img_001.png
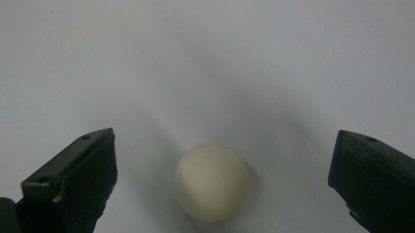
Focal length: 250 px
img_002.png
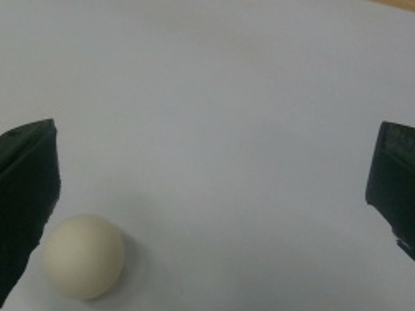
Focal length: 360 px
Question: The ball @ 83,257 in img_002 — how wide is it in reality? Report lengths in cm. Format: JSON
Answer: {"result_cm": 4.0}

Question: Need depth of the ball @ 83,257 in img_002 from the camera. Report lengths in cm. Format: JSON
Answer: {"result_cm": 16.8}

